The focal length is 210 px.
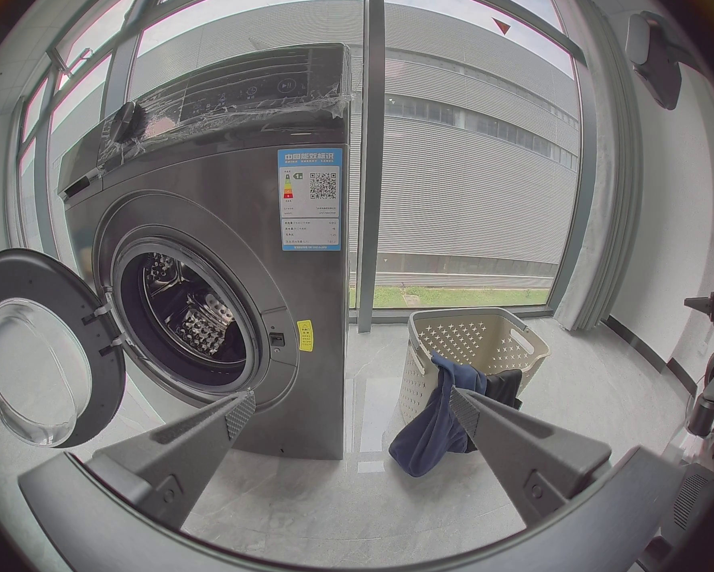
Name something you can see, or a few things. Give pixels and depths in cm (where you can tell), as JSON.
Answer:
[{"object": "drum", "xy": [183, 309]}, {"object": "basket", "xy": [496, 333], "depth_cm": 64.0}, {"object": "blue garment", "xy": [433, 417], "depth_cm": 36.8}]

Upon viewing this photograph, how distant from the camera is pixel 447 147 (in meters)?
0.854

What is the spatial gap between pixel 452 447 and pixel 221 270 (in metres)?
0.642

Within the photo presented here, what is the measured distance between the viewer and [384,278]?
1.125 meters

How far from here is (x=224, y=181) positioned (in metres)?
0.189

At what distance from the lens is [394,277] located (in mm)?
1125

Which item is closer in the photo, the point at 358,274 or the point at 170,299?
the point at 170,299

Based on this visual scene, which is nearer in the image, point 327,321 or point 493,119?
point 327,321

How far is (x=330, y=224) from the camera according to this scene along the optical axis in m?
0.219

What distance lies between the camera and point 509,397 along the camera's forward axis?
15.78 inches

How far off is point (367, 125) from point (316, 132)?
68.1cm

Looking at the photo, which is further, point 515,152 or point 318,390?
point 515,152

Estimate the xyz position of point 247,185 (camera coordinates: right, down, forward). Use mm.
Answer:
(-116, -109, 194)

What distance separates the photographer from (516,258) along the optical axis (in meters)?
1.136

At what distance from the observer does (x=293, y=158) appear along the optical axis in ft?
0.612

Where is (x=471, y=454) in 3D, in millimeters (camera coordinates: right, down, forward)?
(360, 516, 484)

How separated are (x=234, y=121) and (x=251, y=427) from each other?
22.35 inches

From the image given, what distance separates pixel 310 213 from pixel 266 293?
11.8cm
